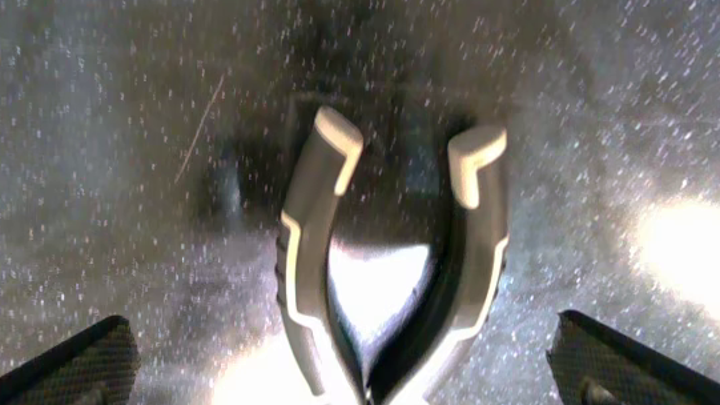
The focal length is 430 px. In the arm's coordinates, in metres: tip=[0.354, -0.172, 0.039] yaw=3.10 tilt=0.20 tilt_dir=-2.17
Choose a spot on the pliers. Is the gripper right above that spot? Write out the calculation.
Pliers: pixel (312, 253)
Where the gripper would land: (331, 310)
Offset right in the picture ~ -0.005 m
Offset up in the picture ~ 0.017 m
Picture right, in the arm's axes = (cos(yaw), sin(yaw)) = (cos(3.10), sin(3.10)) = (-0.999, 0.042)
Picture up, in the arm's axes = (-sin(yaw), cos(yaw)) = (-0.042, -0.999)
Move = offset right * picture right + offset up * picture up = -0.005 * (-0.999, 0.042) + 0.017 * (-0.042, -0.999) = (0.004, -0.017) m
Target = tip + move = (0.354, -0.172) + (0.004, -0.017) = (0.358, -0.189) m
Length of the move = sqrt(0.004**2 + (-0.017)**2) = 0.017 m
Lined up (within 0.02 m)? 0.017 < 0.02, so yes
